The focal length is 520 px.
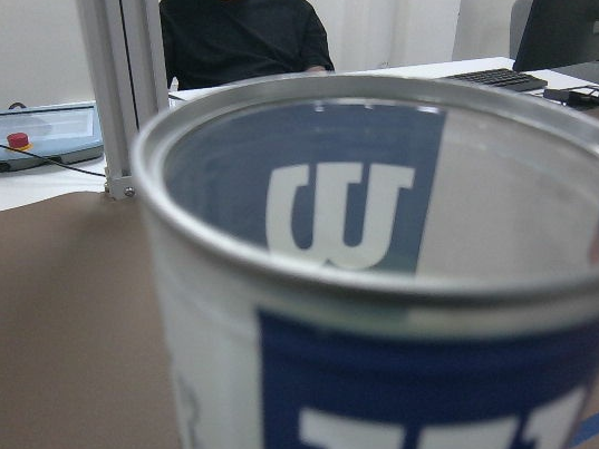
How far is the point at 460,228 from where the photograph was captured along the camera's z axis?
0.499ft

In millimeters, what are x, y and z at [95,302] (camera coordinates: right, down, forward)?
(-148, 56, 375)

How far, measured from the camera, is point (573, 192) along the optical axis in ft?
0.45

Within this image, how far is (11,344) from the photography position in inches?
13.24

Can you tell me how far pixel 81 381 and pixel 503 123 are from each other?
11.01 inches

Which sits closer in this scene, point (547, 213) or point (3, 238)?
point (547, 213)

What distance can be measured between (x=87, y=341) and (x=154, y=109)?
226 mm

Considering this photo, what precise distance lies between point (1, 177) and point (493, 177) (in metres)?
0.81

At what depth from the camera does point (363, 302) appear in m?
0.08

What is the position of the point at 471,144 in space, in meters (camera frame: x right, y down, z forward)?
(0.049, -0.023, 0.147)

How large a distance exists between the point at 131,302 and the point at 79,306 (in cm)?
3.5

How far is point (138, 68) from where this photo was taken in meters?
0.45

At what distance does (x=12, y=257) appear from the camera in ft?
1.38

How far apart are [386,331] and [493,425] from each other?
3.6 cm

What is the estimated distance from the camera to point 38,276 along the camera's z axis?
40.0 cm

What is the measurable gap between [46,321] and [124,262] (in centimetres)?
7.8

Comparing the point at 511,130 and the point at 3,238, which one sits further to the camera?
the point at 3,238

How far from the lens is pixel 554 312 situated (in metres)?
0.09

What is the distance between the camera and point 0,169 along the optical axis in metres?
0.79

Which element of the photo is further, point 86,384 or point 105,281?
point 105,281

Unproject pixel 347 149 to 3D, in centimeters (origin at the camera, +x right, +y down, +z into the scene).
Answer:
(1.4, -2.2, 14.9)

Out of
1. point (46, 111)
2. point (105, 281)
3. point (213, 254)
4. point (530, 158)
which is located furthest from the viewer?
point (46, 111)

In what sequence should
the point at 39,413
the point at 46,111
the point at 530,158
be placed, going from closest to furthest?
1. the point at 530,158
2. the point at 39,413
3. the point at 46,111
